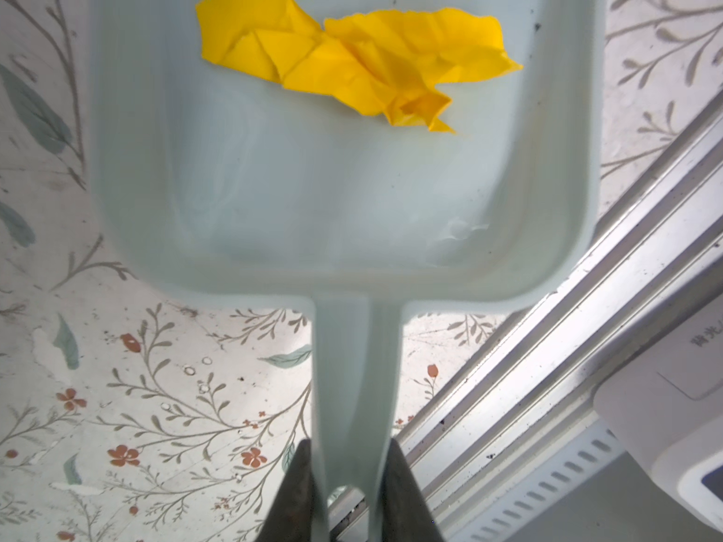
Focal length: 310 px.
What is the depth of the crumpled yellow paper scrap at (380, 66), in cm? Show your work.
Physical span ≈ 9.1 cm
Edge pixels: (203, 57), (509, 73)
Apparent span = sqrt((509 - 203)^2 + (73 - 57)^2) = 306 px
Depth = focal length * physical span / apparent span = 310 * 9.1 / 306 = 9.2 cm
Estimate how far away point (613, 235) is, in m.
0.143
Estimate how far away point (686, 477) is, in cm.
13.4
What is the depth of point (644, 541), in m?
0.247
